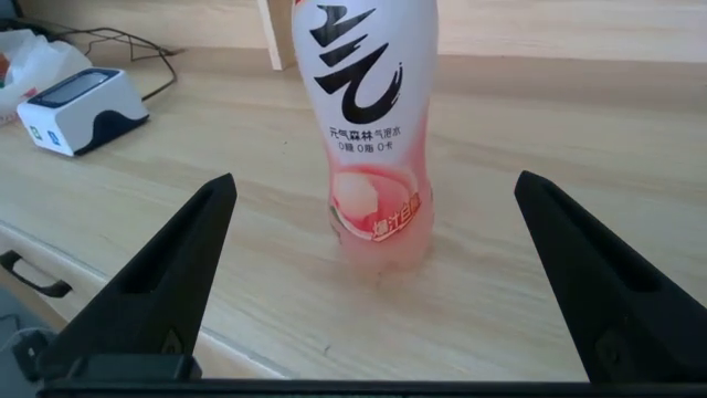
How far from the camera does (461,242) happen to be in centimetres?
25.1

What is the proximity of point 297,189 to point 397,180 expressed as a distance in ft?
0.507

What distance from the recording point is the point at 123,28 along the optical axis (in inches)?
33.50

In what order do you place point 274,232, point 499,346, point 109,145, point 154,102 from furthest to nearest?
1. point 154,102
2. point 109,145
3. point 274,232
4. point 499,346

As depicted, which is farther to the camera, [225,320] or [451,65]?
[451,65]

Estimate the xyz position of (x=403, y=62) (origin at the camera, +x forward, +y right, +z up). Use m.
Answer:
(0.146, 0.021, 0.055)

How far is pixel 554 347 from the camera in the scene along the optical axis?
0.189 m

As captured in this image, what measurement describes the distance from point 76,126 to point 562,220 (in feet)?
1.633

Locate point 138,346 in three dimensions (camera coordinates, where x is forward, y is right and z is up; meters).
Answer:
(0.065, -0.038, -0.026)

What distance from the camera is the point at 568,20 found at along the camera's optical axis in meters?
0.427

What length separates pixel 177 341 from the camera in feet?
0.262

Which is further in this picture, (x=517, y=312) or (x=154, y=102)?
(x=154, y=102)

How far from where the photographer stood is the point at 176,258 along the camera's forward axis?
3.33 inches

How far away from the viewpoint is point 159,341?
0.072m

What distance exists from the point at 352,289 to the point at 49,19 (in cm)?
123.7

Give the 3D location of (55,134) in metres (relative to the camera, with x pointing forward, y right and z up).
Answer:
(0.411, -0.335, 0.076)

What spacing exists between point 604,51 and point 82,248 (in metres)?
0.582

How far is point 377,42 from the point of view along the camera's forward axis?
0.137 metres

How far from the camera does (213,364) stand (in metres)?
0.234

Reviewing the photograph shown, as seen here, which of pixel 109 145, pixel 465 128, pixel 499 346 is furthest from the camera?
pixel 109 145

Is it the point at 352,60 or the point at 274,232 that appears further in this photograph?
the point at 274,232

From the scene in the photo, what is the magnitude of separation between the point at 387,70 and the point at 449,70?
0.361 m

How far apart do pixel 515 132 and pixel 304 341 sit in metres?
0.265
